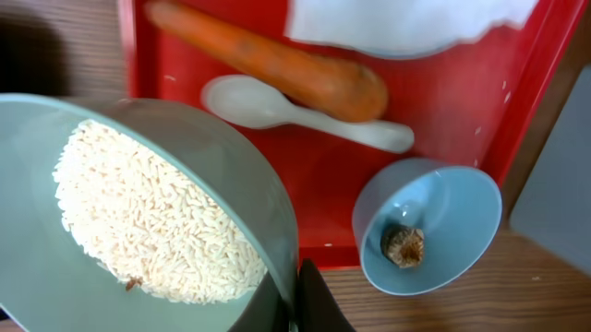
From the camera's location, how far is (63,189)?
0.374ft

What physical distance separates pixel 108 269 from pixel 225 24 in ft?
0.445

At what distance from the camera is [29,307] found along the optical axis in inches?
4.21

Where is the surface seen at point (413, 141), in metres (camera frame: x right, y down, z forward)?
(0.096, -0.021, 0.246)

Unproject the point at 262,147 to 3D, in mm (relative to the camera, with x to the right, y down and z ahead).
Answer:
(-24, -15, 218)

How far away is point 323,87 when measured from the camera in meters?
0.177

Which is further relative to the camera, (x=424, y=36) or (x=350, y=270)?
(x=350, y=270)

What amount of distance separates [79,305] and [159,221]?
4.7cm

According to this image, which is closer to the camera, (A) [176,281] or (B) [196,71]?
(A) [176,281]

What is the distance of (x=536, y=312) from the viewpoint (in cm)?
42.1

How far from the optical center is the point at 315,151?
0.754ft

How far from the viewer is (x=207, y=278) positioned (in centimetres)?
12.3

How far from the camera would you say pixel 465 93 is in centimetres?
24.1

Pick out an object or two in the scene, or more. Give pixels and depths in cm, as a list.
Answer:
- red tray (322,207): 25.4 cm
- pale-green bowl (249,193): 7.9 cm

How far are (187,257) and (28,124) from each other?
70 millimetres

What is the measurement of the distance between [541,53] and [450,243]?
0.170 metres

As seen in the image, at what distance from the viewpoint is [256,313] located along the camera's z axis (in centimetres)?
6.1

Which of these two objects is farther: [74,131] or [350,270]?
[350,270]
